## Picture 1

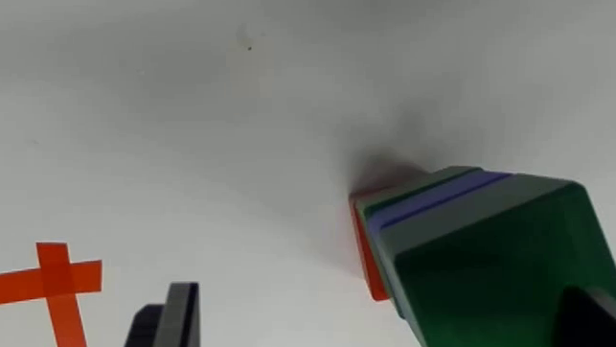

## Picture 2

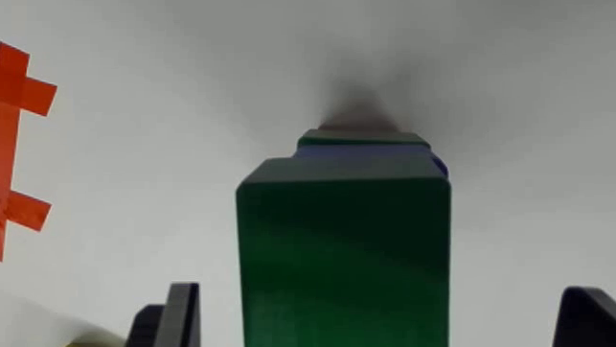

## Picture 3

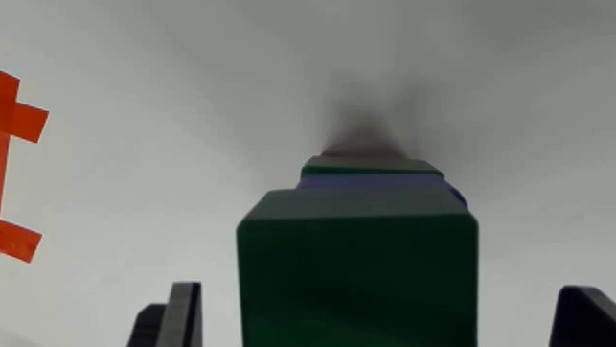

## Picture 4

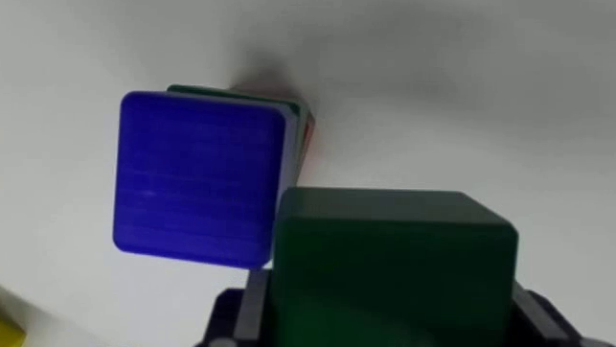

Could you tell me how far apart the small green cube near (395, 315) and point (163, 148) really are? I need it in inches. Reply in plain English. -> That's roughly 3.4 inches.
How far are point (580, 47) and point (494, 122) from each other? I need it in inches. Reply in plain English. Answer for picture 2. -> Straight line: 2.0 inches.
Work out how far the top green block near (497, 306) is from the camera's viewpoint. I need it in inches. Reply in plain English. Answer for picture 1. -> Depth: 6.4 inches.
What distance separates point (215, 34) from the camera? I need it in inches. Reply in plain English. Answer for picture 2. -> Approximately 13.7 inches.
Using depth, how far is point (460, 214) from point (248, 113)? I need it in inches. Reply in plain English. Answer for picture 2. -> My estimate is 4.9 inches.
